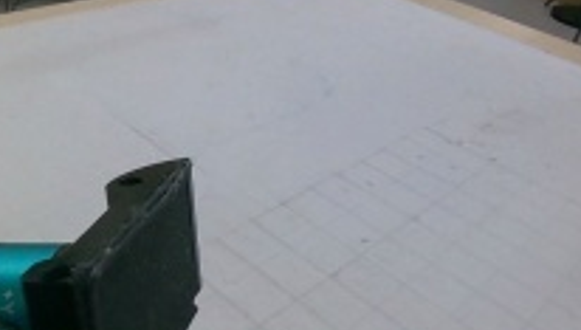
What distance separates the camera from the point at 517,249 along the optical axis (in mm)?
273

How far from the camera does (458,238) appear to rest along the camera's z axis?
27.7 cm

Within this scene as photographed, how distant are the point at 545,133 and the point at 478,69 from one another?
0.309ft

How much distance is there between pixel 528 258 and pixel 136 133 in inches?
8.16

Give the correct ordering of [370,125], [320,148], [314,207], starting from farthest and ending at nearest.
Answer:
[370,125] → [320,148] → [314,207]

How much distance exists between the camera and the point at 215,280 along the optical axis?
24.6 cm

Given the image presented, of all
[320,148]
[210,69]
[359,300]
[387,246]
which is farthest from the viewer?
[210,69]

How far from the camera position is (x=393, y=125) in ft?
1.191

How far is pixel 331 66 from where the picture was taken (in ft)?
1.396

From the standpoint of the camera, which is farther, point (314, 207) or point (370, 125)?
point (370, 125)

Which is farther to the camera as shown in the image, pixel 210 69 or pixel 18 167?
pixel 210 69

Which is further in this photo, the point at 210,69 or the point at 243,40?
the point at 243,40

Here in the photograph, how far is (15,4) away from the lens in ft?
7.096

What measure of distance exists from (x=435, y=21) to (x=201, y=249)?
35.3cm

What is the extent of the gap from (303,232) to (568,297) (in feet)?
0.385

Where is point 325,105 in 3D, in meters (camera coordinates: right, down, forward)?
(0.023, -0.036, 0.376)

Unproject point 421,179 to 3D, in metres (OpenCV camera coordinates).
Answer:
(0.069, 0.007, 0.317)

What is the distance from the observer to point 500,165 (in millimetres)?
334

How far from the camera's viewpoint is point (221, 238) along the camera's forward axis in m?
0.266

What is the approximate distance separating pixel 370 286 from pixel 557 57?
33.0cm

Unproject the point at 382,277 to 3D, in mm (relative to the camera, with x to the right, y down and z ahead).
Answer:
(39, 47, 253)

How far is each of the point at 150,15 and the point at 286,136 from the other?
0.634 ft

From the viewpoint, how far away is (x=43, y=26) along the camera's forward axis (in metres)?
0.440
